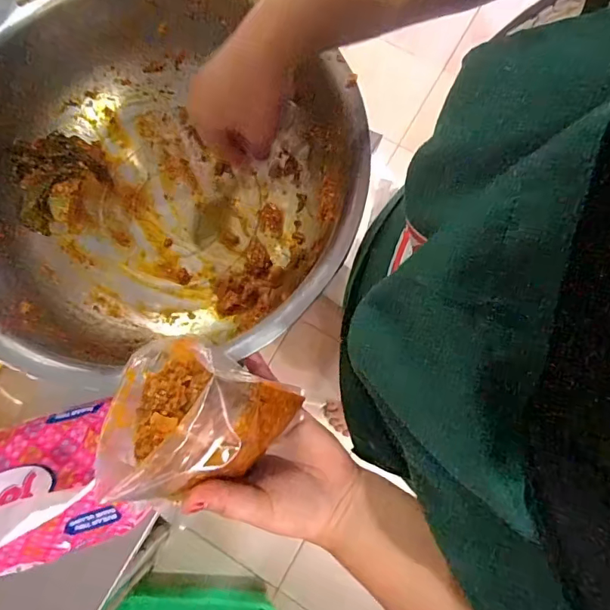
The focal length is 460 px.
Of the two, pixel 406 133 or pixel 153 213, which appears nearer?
pixel 153 213

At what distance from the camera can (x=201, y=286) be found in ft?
1.62

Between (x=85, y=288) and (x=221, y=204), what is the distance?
0.17 m

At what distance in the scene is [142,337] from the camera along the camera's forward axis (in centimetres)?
46.4

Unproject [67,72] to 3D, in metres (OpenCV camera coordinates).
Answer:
(-0.251, -0.247, 0.467)

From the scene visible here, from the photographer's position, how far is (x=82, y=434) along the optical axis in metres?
0.39

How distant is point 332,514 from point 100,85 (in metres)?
0.49

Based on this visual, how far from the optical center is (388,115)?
132.5 centimetres

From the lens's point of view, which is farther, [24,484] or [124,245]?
[124,245]

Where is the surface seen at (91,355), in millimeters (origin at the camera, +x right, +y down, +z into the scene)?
(-195, 45, 420)

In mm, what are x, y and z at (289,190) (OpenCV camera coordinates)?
(-17, -128, 504)

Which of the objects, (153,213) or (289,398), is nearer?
(289,398)

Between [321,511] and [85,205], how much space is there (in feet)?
1.31

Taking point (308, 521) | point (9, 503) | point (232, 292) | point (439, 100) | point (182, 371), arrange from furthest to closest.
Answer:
point (439, 100) > point (232, 292) > point (9, 503) > point (308, 521) > point (182, 371)

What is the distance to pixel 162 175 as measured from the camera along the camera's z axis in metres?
0.51

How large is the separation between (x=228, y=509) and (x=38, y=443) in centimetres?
20.0

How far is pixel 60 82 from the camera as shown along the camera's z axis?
468 mm

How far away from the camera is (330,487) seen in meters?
0.33

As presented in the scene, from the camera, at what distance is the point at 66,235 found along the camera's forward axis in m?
0.49

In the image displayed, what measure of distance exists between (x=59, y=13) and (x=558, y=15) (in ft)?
1.45

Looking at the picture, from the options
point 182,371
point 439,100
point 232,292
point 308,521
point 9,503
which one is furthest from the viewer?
point 439,100

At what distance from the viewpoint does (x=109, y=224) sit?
1.644 feet

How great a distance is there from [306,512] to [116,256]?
332 millimetres
